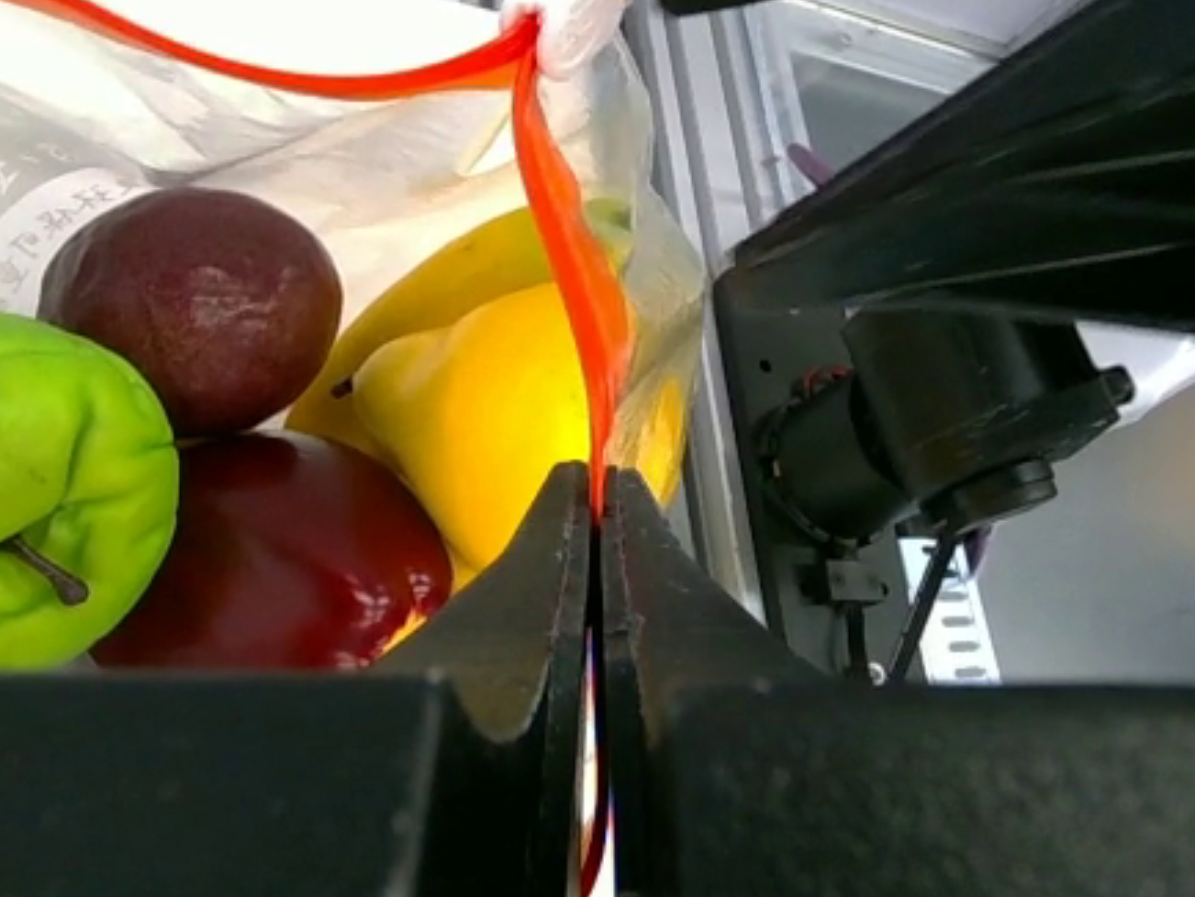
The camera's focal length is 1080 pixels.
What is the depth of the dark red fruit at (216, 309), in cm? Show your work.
Real span: about 5.6 cm
Edge pixels: (107, 214), (304, 386)
Apparent span = sqrt((304 - 107)^2 + (386 - 214)^2) = 262 px
Distance from the camera = focal length * real span / apparent span = 1080 * 5.6 / 262 = 23.1 cm
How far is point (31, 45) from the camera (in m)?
0.40
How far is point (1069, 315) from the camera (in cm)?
15.0
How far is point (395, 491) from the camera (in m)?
0.25
